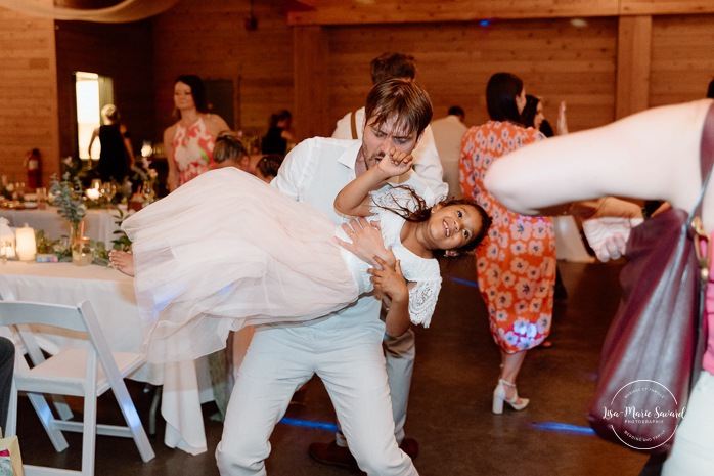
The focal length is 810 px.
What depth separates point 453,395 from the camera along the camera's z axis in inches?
174

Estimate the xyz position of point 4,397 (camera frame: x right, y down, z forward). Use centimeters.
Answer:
(-129, 59, 296)

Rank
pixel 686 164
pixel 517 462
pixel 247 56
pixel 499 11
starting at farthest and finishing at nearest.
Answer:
pixel 247 56 > pixel 499 11 > pixel 517 462 > pixel 686 164

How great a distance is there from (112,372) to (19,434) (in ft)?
2.87

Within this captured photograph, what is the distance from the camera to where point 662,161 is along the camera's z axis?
3.96ft

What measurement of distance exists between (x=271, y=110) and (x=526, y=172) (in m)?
11.7

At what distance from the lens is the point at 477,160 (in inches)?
166

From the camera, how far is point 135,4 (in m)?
8.41

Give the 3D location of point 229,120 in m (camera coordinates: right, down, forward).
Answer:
(-2.04, -1.88, 12.91)

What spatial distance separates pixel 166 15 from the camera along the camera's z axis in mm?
13211

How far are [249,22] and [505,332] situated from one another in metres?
9.56

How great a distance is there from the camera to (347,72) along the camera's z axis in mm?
11711

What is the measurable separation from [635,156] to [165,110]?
12.9 m

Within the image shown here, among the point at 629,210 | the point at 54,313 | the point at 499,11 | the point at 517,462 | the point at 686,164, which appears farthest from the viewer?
the point at 499,11

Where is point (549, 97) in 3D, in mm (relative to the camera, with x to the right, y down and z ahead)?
(2626, -1908, 10977)

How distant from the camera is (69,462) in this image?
347 cm

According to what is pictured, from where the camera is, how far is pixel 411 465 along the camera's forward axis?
2.42 meters

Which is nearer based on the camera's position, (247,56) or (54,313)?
(54,313)

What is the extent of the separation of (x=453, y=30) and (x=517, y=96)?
24.1ft

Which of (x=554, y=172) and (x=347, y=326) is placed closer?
(x=554, y=172)

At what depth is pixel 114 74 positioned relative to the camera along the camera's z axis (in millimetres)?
12375

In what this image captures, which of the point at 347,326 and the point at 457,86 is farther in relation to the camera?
the point at 457,86

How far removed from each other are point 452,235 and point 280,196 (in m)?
0.53
